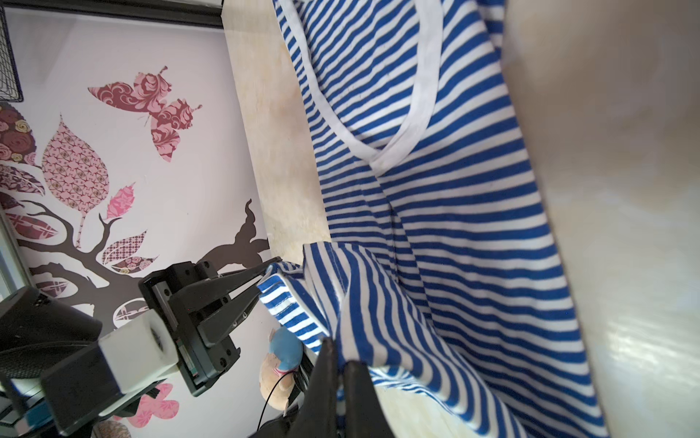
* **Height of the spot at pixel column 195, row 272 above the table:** 0.149 m.
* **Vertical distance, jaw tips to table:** 0.101 m.
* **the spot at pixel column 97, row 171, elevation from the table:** 0.286 m.
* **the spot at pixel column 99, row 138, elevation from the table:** 0.266 m.
